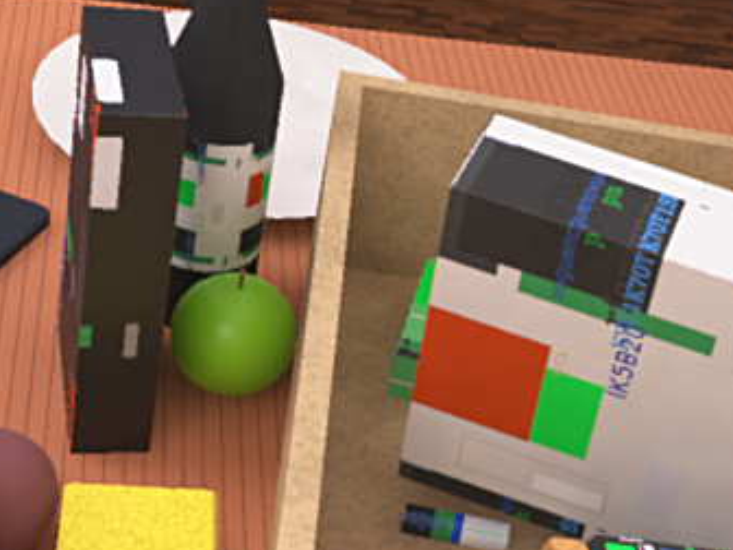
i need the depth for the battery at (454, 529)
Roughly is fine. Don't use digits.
eight hundred two millimetres
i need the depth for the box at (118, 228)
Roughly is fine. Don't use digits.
seven hundred fifty-nine millimetres
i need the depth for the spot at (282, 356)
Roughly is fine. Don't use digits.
eight hundred sixty millimetres
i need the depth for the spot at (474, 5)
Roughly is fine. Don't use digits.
two thousand eight hundred seventy-nine millimetres
